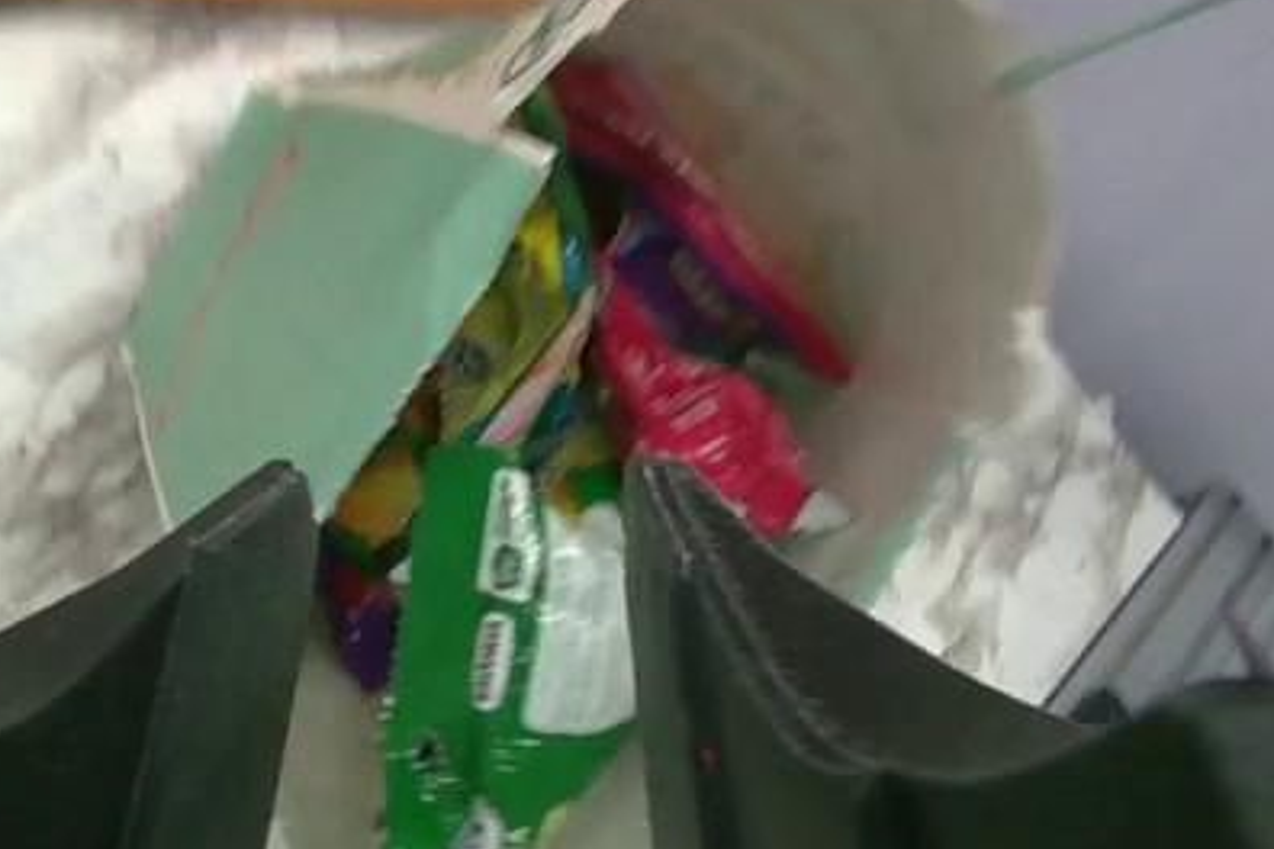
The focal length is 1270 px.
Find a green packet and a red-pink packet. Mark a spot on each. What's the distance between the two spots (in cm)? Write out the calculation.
Green packet: pixel (509, 699), depth ≈ 29.9 cm
Red-pink packet: pixel (619, 133), depth ≈ 31.8 cm
Offset across the image ≈ 14.0 cm
Depth offset = 31.8 - 29.9 = 1.9 cm
Straight-line distance = sqrt(offset across the image^2 + depth offset^2) = sqrt(14.0^2 + 1.9^2) = 14.1 cm
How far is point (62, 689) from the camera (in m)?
0.079
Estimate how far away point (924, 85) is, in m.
0.279
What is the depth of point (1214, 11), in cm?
65.6
